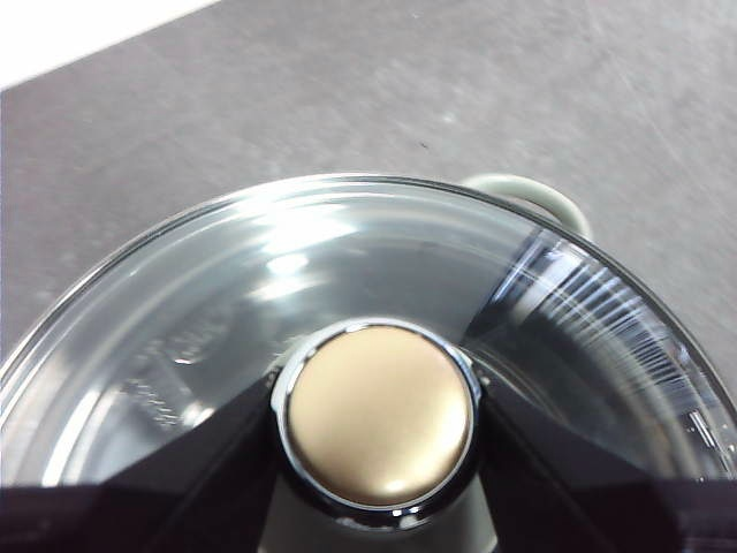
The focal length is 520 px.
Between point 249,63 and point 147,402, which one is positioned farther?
point 249,63

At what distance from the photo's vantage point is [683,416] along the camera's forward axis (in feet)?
0.510

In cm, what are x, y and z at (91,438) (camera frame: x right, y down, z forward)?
(-8.5, 4.8, 15.6)

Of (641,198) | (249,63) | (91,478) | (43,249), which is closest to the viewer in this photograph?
(91,478)

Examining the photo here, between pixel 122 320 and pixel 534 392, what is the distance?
0.442ft

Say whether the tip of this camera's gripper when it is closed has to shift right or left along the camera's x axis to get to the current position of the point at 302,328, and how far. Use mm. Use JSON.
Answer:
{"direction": "left", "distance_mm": 26}

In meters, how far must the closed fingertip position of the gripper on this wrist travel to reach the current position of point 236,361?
0.064

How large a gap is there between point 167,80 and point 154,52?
0.046 metres

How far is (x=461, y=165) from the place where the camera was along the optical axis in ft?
1.373

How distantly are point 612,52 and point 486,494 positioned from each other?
1.658 feet

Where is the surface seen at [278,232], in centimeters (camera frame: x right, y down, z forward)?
(-3.5, -1.6, 18.4)

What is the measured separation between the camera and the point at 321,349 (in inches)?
4.15

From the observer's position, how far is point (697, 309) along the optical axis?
1.149ft

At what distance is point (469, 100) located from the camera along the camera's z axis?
459mm

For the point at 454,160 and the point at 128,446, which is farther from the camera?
the point at 454,160

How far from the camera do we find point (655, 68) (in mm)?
485

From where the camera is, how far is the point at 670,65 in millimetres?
487

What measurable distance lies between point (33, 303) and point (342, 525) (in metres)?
0.334

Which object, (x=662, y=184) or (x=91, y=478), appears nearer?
(x=91, y=478)

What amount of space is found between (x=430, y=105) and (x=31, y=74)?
0.360 m

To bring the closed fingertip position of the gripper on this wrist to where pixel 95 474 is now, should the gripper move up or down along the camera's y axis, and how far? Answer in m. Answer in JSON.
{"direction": "down", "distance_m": 0.031}

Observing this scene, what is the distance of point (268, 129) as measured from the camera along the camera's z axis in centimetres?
43.8

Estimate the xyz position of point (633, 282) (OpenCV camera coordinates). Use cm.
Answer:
(8.3, 0.2, 17.1)

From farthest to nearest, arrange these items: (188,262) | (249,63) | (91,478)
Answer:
(249,63) → (188,262) → (91,478)

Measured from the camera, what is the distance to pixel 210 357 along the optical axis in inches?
6.86

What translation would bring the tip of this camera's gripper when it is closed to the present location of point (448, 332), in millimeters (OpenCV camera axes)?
(25, -8, 50)

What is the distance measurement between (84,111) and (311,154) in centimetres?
20.3
